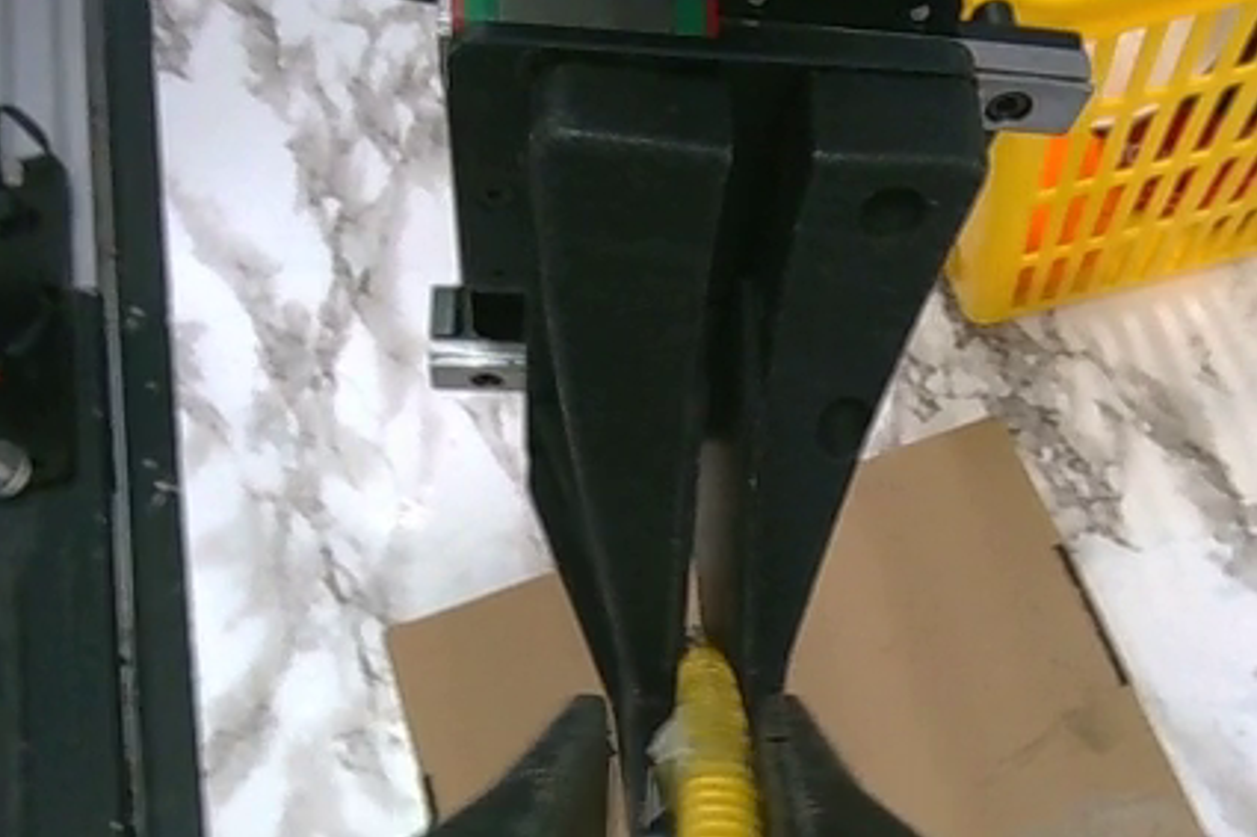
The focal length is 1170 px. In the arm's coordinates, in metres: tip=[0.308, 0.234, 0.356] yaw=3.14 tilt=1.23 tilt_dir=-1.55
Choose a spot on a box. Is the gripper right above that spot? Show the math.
Box: at (956, 669)
Going straight down, the gripper lands at: (689, 736)
Offset right in the image ≈ 0.074 m
Offset up in the image ≈ 0.084 m
Image right, in the arm's axes = (cos(yaw), sin(yaw)) = (cos(3.14), sin(3.14)) = (-1.000, 0.002)
Image up, in the arm's axes = (-sin(yaw), cos(yaw)) = (-0.002, -1.000)
Move = offset right × image right + offset up × image up = 0.074 × (-1.000, 0.002) + 0.084 × (-0.002, -1.000) = (-0.074, -0.084) m
New position = tip + move = (0.308, 0.234) + (-0.074, -0.084) = (0.234, 0.150) m
Distance to move = √((-0.074)² + (-0.084)²) = 0.112 m
Lined up (within 0.02 m)? 0.112 ≥ 0.02, so no
